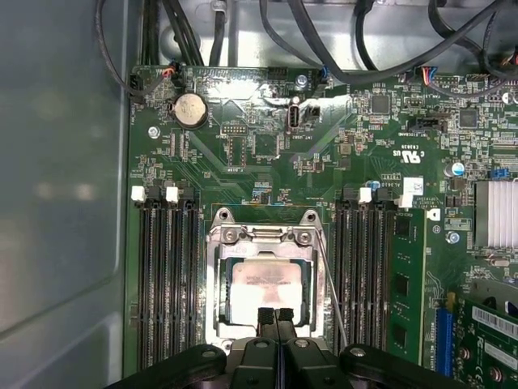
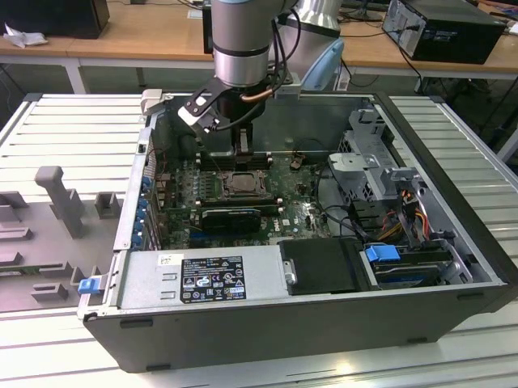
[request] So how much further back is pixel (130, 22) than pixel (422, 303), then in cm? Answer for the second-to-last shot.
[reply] The depth gap between pixel (422, 303) and the farther pixel (130, 22) is 3.5 centimetres.
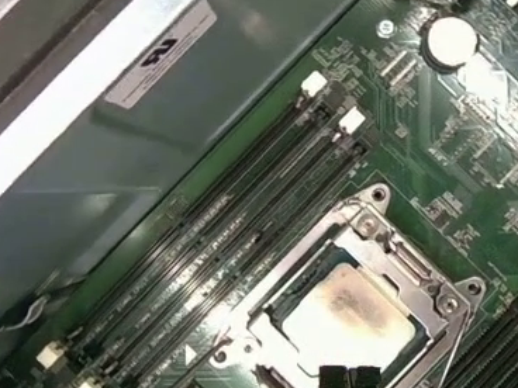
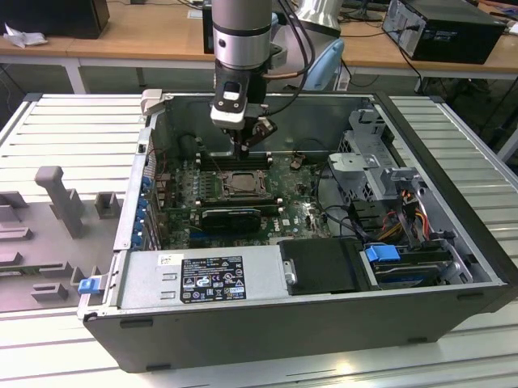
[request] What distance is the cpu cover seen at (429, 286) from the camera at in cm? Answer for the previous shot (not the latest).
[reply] The camera sees the cpu cover seen at (429, 286) at a depth of 22.5 centimetres.
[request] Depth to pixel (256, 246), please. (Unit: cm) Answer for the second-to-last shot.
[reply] From the lens, pixel (256, 246) is about 23.1 centimetres away.
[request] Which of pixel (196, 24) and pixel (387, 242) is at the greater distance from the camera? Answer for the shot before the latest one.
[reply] Out of pixel (196, 24) and pixel (387, 242), the one further from the camera is pixel (387, 242).
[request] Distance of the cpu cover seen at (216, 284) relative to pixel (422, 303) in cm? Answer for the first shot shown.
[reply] distance from pixel (422, 303) to the cpu cover seen at (216, 284) is roughly 11.9 centimetres
